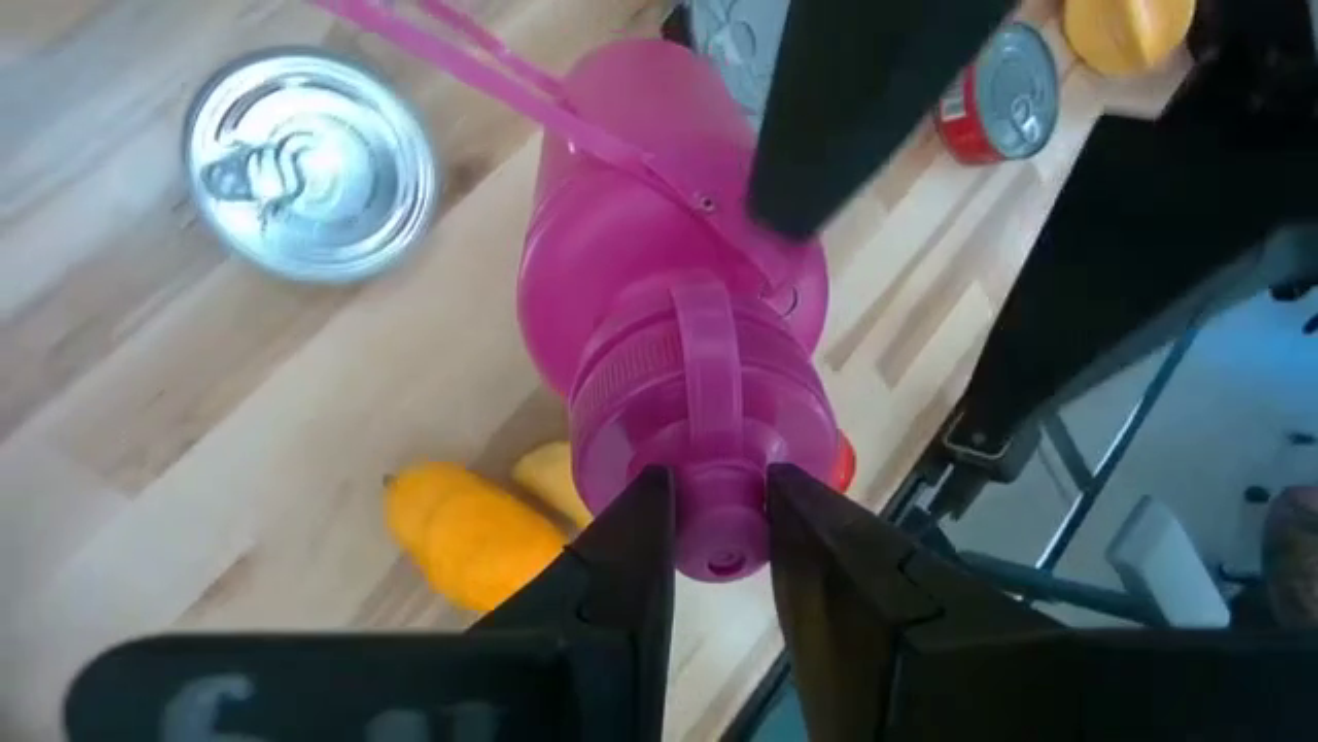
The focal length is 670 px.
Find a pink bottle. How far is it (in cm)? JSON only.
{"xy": [670, 297], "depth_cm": 11.7}
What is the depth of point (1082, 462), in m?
1.989
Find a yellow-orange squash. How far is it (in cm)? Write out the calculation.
Pixel: (478, 538)
Opposite edges: (422, 569), (501, 490)
Span in pixels = sqrt((501 - 422)^2 + (569 - 490)^2) = 112 px
Physical span: about 4.4 cm
Distance = focal length * physical span / span in pixels = 670 * 4.4 / 112 = 26.3 cm
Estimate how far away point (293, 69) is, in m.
0.241
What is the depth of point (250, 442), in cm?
27.7
